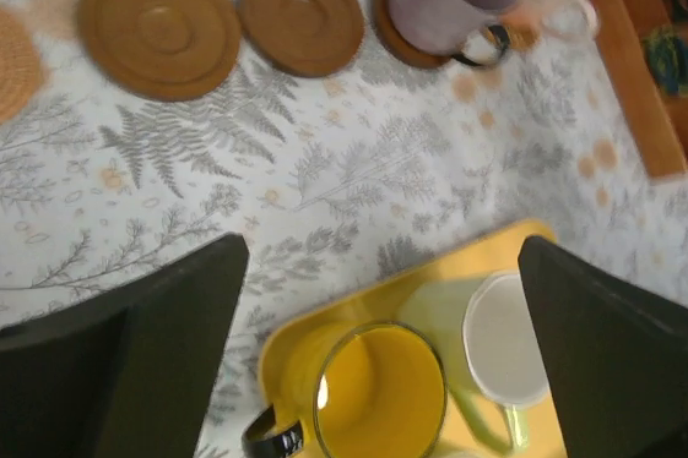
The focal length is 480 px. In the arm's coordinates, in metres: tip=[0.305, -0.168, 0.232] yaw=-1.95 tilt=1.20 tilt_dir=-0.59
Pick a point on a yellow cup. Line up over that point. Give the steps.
Yellow cup: at (372, 398)
Spot straight below the gripper: (239, 284)
Gap right in the image ≈ 0.100 m
Gap up in the image ≈ -0.080 m
Image right, in the arm's axes = (cos(yaw), sin(yaw)) = (cos(-1.95), sin(-1.95)) = (-0.370, -0.929)
Image up, in the arm's axes = (-sin(yaw), cos(yaw)) = (0.929, -0.370)
Move = gap right × image right + gap up × image up = 0.100 × (-0.370, -0.929) + (-0.080) × (0.929, -0.370) = (-0.111, -0.063) m
Goal = tip + move = (0.305, -0.168) + (-0.111, -0.063) = (0.194, -0.231) m
Distance to move = √((-0.111)² + (-0.063)²) = 0.128 m
Lined up before the move (within 0.02 m)? 0.128 ≥ 0.02, so no
